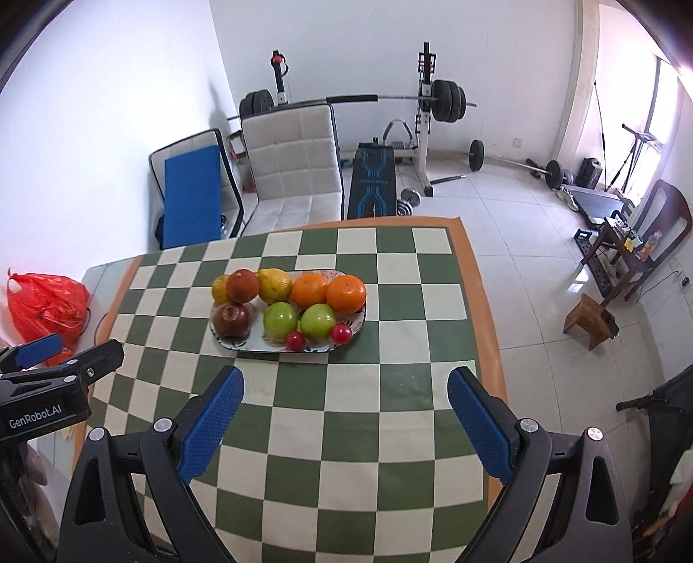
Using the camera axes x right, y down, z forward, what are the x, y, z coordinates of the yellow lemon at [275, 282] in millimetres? (-112, -19, 427)
